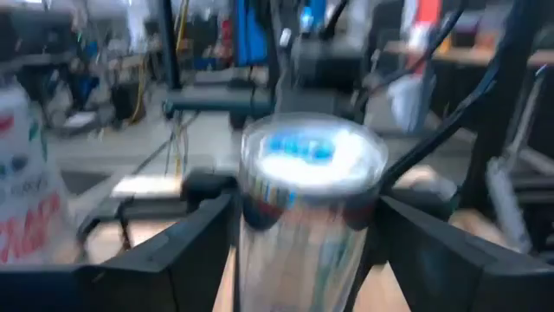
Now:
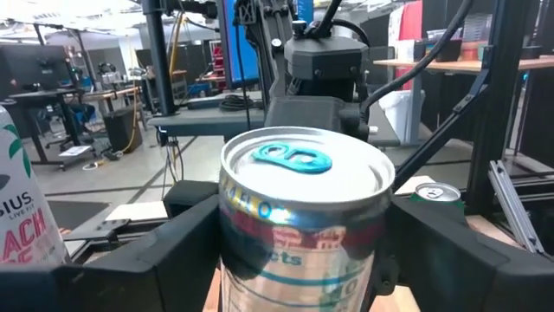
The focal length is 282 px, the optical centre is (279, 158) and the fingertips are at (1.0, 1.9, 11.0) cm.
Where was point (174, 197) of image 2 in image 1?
[191, 183]
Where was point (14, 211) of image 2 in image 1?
[32, 190]
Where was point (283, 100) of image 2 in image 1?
[289, 93]
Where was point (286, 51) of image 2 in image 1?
[294, 50]
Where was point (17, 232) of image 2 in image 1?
[36, 210]
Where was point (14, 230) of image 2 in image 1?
[33, 208]
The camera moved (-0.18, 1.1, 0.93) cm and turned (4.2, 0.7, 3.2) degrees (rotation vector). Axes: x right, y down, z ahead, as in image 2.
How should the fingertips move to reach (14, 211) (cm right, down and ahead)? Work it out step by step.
Match in image 1: (32, 190)
Lens distortion: small
Without the rotation = (32, 190) rotated by (-4.2, -0.7, -3.2) degrees = (25, 226)
Shift in y = 226 - 211 = 15 px
Pixels from centre = 226 - 158 = 68 px
Depth = (focal length * move down - pixels from centre * move ahead) / shift = (282 * 1.1 - 68 * 0.93) / 15 = (310.2 - 63.24) / 15 = 246.96 / 15 = 16.5 cm
Right of the camera ≈ -15.8 cm
Down from the camera ≈ 3.1 cm
From the fingertips = (right, down, depth) - fingertips = (-15.8, 3.1, 16.5) - (1.0, 1.9, 11.0) = (-16.8, 1.2, 5.5) cm
Between the fingers? no
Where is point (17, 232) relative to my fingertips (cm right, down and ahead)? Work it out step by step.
Match in image 1: (36, 210)
Lens distortion: small
Without the rotation = (36, 210) rotated by (-4.2, -0.7, -3.2) degrees = (29, 246)
Shift in y = 246 - 232 = 14 px
Pixels from centre = 246 - 158 = 88 px
Depth = (focal length * move down - pixels from centre * move ahead) / shift = (282 * 1.1 - 88 * 0.93) / 14 = (310.2 - 81.84) / 14 = 228.36 / 14 = 16.3 cm
Right of the camera ≈ -15.4 cm
Down from the camera ≈ 4.3 cm
From the fingertips = (right, down, depth) - fingertips = (-15.4, 4.3, 16.3) - (1.0, 1.9, 11.0) = (-16.4, 2.4, 5.3) cm
Between the fingers? no
